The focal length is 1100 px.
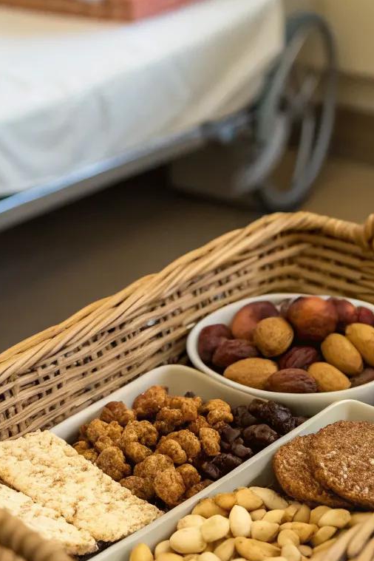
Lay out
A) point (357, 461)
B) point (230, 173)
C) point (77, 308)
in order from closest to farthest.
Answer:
point (357, 461)
point (77, 308)
point (230, 173)

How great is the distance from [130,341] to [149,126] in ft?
4.18

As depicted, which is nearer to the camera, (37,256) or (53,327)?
(53,327)

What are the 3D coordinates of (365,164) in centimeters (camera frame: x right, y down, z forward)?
(51, -33, 315)

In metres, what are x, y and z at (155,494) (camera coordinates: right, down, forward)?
(-0.02, 0.16, 0.82)

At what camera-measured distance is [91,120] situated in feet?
6.69

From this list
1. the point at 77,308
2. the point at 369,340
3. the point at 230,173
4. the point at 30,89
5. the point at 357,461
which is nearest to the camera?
the point at 357,461

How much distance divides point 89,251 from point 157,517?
1884 mm

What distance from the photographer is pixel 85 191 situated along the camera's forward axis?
2116mm

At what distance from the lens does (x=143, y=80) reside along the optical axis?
7.03 feet

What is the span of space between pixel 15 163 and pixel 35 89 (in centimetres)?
15

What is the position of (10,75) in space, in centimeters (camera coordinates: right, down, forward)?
(-32, -37, 200)

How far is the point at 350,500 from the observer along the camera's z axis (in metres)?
0.75

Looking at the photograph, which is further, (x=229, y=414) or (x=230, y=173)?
(x=230, y=173)

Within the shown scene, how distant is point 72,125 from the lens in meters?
2.00

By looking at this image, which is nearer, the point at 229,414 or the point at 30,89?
the point at 229,414

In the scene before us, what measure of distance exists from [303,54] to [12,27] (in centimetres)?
104

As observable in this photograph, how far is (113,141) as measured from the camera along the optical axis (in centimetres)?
212

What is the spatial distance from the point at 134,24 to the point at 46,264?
0.60 m

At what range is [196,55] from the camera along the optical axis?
7.51 ft

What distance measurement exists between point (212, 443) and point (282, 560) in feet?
0.65

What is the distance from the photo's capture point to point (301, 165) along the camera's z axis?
2.97 m

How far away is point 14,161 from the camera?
1.89m
